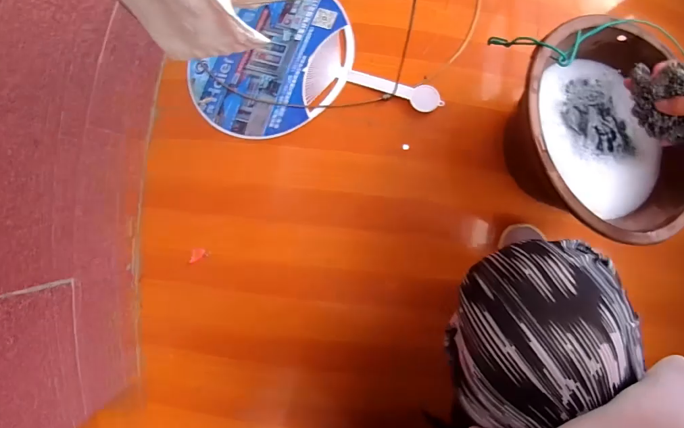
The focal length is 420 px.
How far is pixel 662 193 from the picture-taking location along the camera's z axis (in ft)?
1.40

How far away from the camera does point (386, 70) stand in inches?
23.35

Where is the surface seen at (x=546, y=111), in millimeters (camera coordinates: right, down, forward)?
(251, -134, 468)

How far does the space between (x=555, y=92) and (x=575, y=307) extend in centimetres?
36.8

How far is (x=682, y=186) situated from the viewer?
1.343ft

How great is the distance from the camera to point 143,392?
60.1 cm

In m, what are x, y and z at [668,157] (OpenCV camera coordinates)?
(0.442, -0.091, 0.440)

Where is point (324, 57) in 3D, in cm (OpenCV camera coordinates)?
(-3.1, -23.6, 59.9)

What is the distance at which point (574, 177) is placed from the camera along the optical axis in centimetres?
46.3

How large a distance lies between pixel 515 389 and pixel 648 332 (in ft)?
1.77

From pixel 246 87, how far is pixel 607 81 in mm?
518

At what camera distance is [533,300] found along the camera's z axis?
0.681ft

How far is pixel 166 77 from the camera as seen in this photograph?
700mm

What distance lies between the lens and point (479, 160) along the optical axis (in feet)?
1.98

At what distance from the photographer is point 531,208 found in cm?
60.8

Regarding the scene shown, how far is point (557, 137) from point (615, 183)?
0.10 m

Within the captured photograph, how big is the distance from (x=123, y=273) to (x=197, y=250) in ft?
0.42
